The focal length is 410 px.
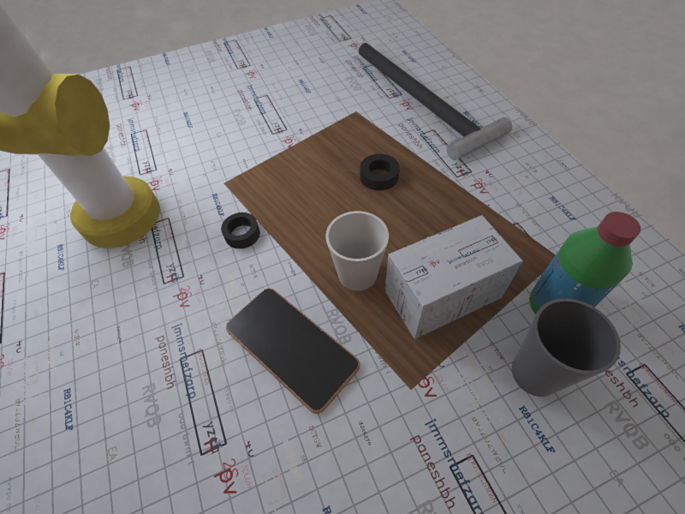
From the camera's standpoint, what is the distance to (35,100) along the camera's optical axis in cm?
40.2

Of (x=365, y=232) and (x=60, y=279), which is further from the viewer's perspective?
(x=60, y=279)

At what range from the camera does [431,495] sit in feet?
1.246

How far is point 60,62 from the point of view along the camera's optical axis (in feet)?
7.107

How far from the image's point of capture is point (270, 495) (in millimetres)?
385

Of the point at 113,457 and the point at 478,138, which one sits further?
the point at 478,138

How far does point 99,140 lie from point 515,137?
58.6cm

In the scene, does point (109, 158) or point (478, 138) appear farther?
point (478, 138)

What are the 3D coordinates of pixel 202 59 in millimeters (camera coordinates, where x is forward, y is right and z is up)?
(823, -281, 396)

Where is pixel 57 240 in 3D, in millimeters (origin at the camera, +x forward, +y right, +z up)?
(571, -396, 23)

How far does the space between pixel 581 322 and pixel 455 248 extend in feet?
0.451

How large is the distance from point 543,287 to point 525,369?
0.333 feet

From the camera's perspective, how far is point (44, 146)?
42.8 centimetres

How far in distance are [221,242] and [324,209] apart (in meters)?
0.149

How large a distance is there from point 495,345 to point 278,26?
0.795 meters

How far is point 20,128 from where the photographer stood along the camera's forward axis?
41.2cm

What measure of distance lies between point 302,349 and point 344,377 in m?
0.057

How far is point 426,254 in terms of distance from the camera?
436 mm

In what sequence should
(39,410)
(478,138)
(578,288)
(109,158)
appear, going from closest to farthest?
(578,288) → (39,410) → (109,158) → (478,138)

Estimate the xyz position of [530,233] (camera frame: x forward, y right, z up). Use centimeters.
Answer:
(54.6, 25.0, 3.1)

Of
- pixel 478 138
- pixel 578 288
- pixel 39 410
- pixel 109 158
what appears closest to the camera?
pixel 578 288

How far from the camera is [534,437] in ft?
1.327

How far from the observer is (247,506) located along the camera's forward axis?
1.248 feet
